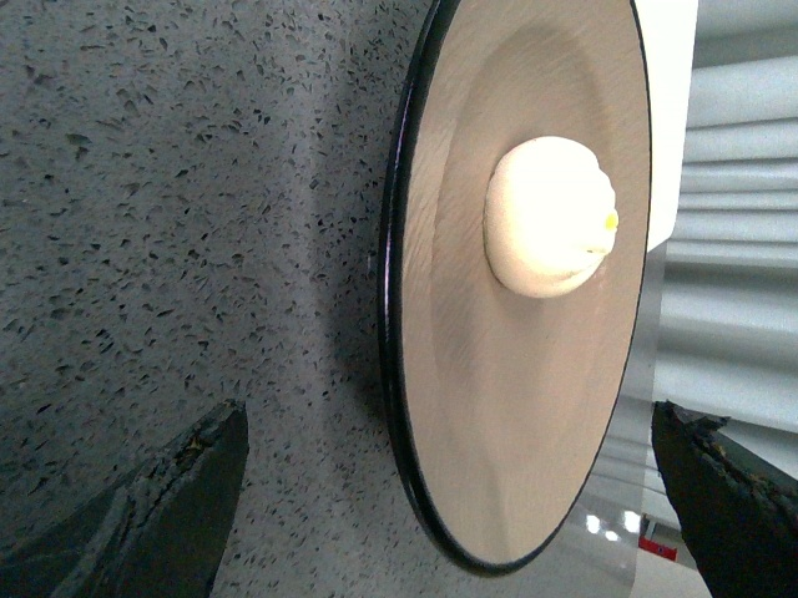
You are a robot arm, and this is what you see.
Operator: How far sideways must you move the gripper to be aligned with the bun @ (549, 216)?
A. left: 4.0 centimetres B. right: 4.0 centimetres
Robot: B. right: 4.0 centimetres
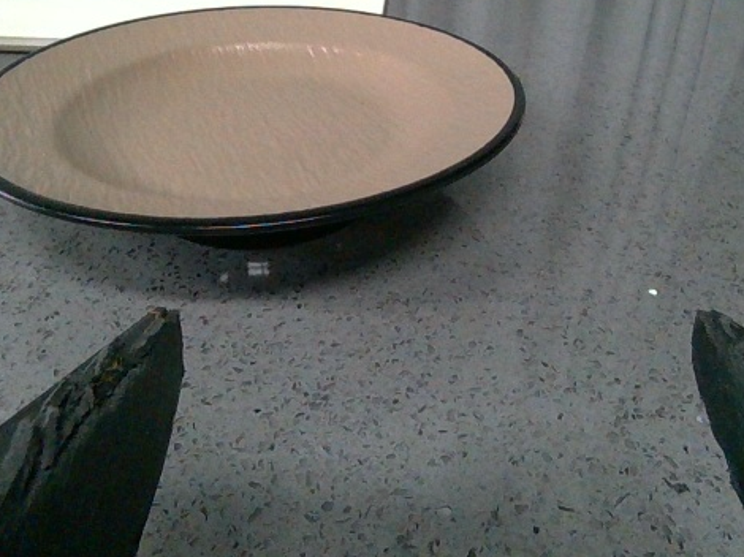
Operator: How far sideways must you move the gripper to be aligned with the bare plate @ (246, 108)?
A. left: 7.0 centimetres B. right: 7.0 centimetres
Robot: A. left: 7.0 centimetres
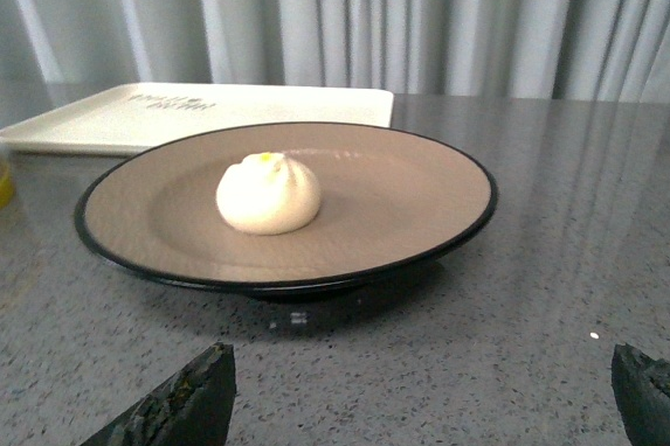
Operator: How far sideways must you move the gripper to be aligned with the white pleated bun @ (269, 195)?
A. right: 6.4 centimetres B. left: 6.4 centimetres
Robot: B. left: 6.4 centimetres
